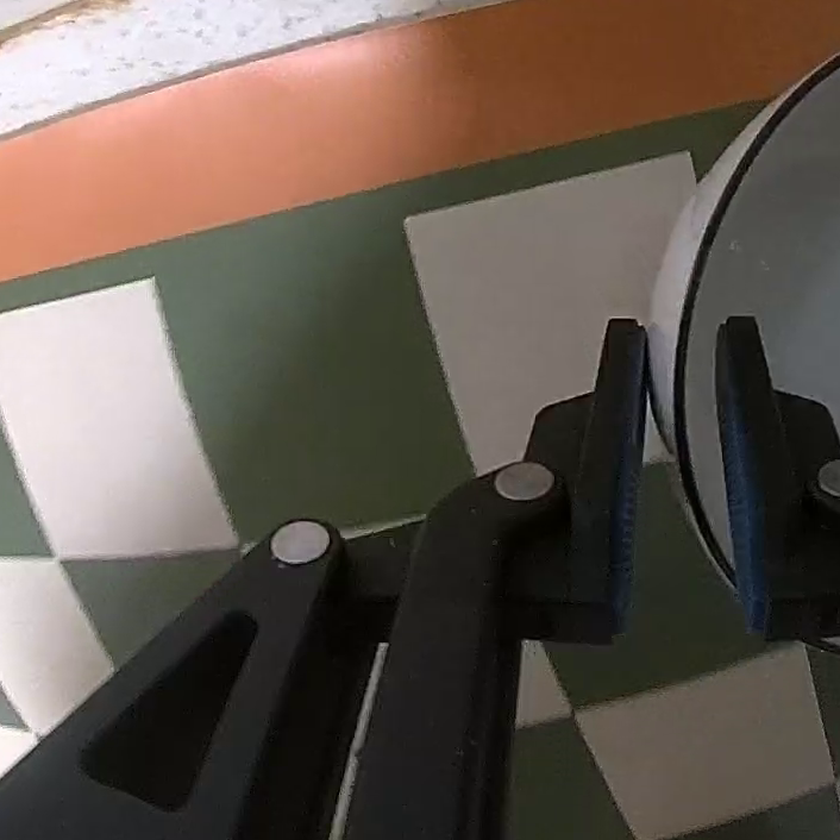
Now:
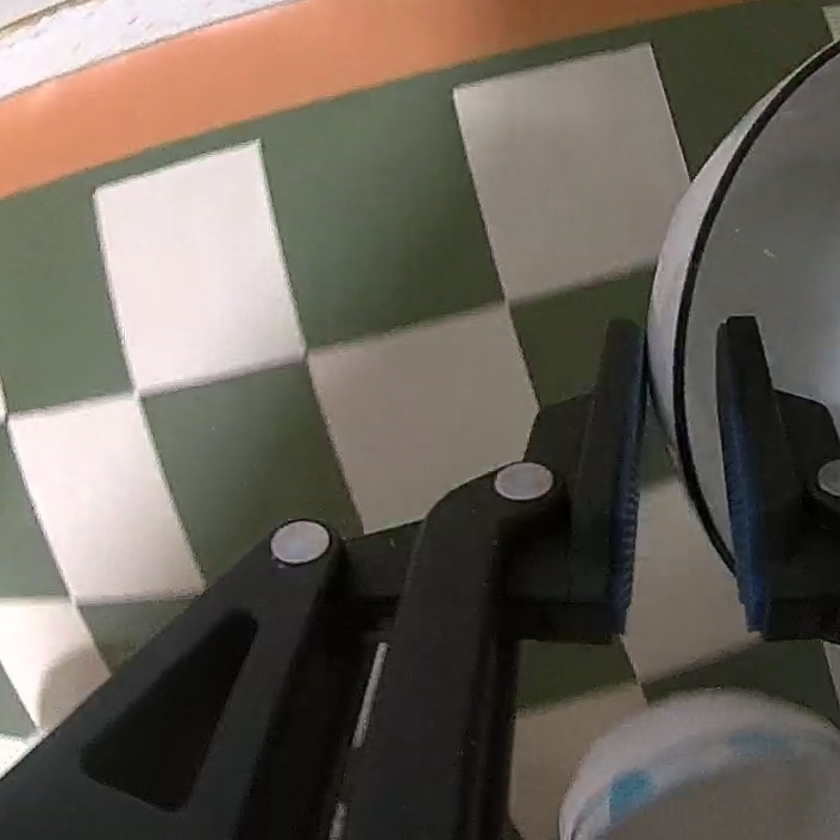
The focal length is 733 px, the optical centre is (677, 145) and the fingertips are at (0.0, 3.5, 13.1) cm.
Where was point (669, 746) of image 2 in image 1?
out of view
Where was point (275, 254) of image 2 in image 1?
[183, 423]
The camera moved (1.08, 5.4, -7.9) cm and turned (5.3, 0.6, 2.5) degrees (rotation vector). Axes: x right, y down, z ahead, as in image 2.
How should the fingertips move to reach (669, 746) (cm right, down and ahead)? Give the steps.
Match in image 1: out of view, so can't triangulate
Depth ≈ 18.8 cm
Right of the camera ≈ -0.3 cm
Down from the camera ≈ 20.6 cm
Offset = (right, down, depth) - fingertips = (-0.3, 20.6, 18.8) - (0.0, 3.5, 13.1) = (-0.3, 17.1, 5.7) cm
Between the fingers? no
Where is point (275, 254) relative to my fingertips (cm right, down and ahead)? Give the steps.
Match in image 1: (183, 423)
Lens distortion: too large to triangulate
Depth ≈ 21.7 cm
Right of the camera ≈ -13.4 cm
Down from the camera ≈ 3.6 cm
Offset = (right, down, depth) - fingertips = (-13.4, 3.6, 21.7) - (0.0, 3.5, 13.1) = (-13.4, 0.1, 8.6) cm
Between the fingers? no
